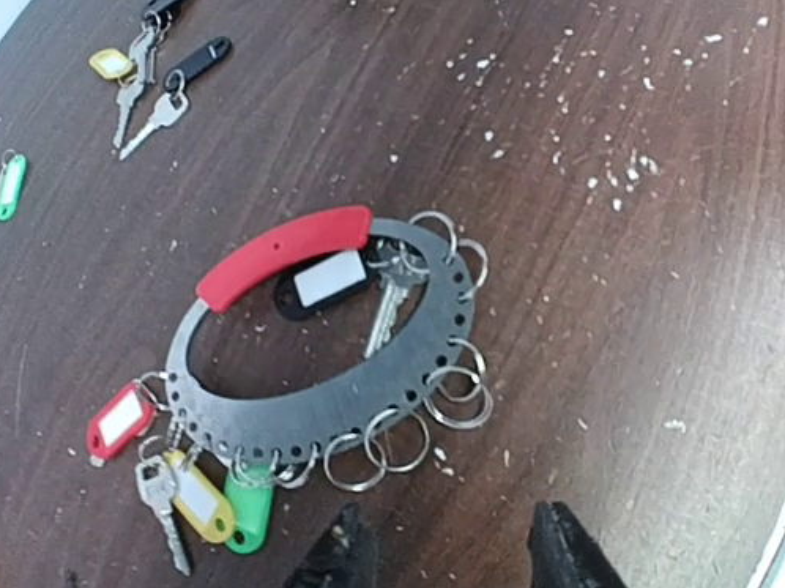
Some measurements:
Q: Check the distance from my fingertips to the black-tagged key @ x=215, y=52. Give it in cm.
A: 28.1 centimetres
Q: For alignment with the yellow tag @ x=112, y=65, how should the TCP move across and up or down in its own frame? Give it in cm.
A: Left: 22.9 centimetres and up: 7.9 centimetres
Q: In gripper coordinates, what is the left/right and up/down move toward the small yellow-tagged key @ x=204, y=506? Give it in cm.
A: Left: 10.2 centimetres and down: 8.5 centimetres
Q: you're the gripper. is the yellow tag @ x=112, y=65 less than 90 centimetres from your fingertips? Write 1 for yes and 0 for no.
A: 1
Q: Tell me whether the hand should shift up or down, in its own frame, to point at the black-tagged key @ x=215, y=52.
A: Up
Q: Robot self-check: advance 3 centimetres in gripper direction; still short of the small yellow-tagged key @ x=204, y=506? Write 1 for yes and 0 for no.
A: 1
